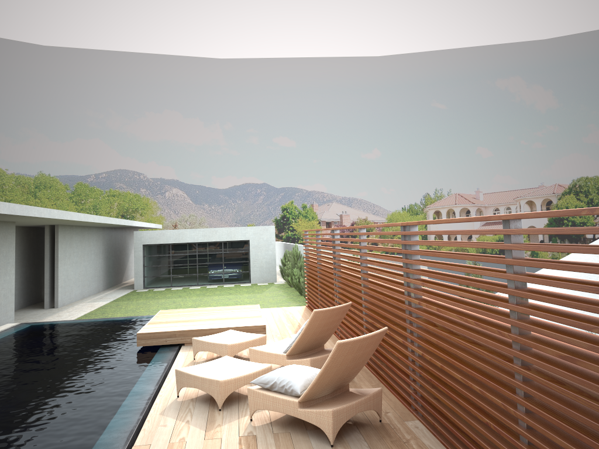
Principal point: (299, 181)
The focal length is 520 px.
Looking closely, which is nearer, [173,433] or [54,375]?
[173,433]

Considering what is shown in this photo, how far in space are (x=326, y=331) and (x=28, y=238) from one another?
17294 mm

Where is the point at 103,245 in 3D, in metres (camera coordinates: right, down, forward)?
(-9.50, 3.14, 25.09)

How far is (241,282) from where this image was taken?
83.2ft

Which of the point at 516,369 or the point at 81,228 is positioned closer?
the point at 516,369

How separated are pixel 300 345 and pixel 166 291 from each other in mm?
18564

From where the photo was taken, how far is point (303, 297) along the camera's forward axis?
18532 millimetres

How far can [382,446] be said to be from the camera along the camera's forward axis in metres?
4.03

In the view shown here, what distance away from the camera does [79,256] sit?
21126 millimetres

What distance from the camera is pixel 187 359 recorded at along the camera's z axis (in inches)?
282

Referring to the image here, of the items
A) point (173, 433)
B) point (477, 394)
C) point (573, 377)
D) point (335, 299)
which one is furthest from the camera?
point (335, 299)

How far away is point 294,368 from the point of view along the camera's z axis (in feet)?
15.5

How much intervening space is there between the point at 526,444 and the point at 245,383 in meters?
3.02

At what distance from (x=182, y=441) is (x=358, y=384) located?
6.99ft

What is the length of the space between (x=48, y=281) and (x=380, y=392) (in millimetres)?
17209

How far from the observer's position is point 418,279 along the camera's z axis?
463 cm

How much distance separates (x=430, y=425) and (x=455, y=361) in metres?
0.95

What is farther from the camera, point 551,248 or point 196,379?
point 196,379

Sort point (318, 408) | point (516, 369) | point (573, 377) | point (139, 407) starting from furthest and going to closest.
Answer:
point (139, 407) → point (318, 408) → point (516, 369) → point (573, 377)

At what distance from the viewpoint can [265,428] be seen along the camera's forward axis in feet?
14.8

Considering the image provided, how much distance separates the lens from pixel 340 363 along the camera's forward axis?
13.9ft

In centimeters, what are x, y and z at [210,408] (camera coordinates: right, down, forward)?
(-88, 224, 509)

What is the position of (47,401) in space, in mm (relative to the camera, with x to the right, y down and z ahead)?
(-2699, 2368, 5540)
